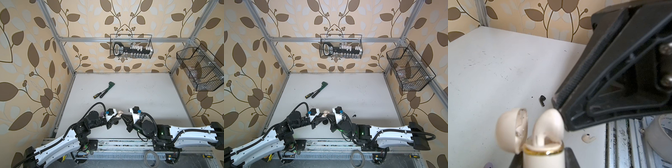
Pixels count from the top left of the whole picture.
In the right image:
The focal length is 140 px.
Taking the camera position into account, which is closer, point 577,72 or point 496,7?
point 577,72

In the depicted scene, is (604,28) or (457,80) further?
(457,80)

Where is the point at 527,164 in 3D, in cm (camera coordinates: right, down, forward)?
(-1.5, 3.4, 6.6)

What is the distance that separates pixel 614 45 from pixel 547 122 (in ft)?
0.18

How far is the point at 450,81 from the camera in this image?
42.8cm

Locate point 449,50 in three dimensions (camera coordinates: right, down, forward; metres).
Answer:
(-0.478, -0.135, 0.558)

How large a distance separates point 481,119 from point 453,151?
0.08 meters

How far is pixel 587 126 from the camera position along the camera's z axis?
3.36 inches

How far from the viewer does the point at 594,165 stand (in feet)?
0.99

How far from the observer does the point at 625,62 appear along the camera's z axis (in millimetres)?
80

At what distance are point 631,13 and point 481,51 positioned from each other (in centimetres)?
61.6

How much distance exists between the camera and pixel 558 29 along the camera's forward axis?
0.73 m

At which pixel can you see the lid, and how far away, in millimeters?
[511, 131], 69 millimeters

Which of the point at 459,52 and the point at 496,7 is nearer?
the point at 459,52

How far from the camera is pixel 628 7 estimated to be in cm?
9.8

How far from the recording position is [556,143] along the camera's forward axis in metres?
0.07

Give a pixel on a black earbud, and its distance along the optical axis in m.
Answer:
(542, 100), 0.403 m

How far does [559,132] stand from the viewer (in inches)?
2.88
